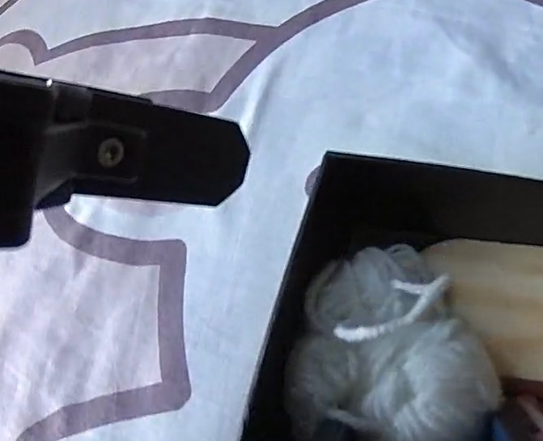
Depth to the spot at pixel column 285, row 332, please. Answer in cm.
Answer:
roughly 15.6 cm
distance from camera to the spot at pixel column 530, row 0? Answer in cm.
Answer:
roughly 26.1 cm
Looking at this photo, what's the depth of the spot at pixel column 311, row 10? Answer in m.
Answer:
roughly 0.294 m
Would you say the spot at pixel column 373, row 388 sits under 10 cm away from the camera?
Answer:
no
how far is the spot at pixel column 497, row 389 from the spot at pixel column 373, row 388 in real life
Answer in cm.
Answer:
roughly 2.9 cm
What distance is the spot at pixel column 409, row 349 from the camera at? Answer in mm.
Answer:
roughly 141 mm
